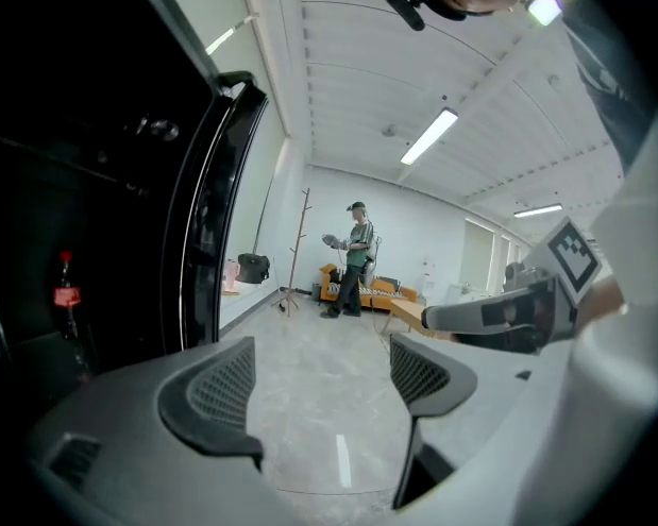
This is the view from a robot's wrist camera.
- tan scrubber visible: no
- person (x, y): (356, 271)
